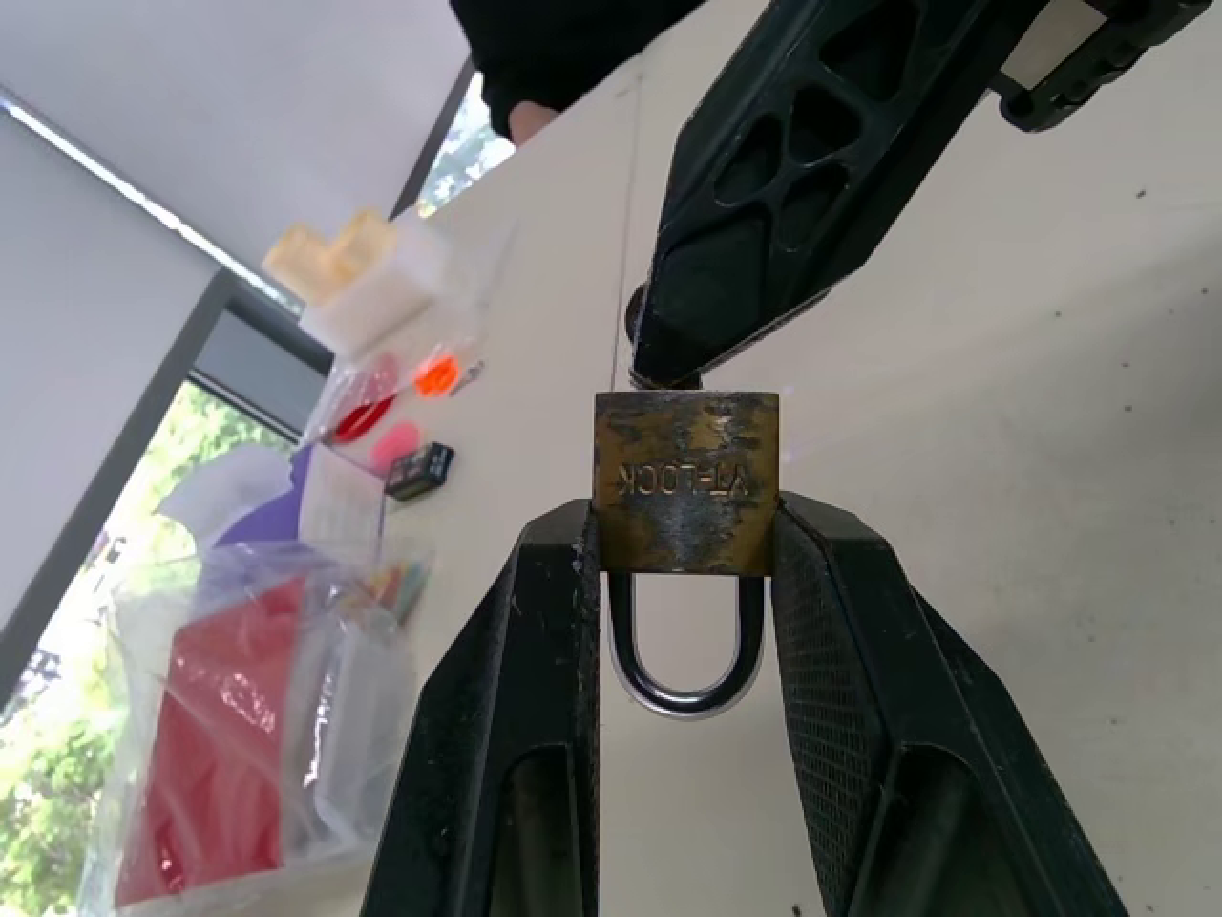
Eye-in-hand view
How far from the camera would you say the brass padlock is? Give it in centimetres. Digits only.
=> 10.2
Teleop here, how wide is the brass padlock so I can set the jaws? Give it in centimetres. Digits only.
=> 2.5
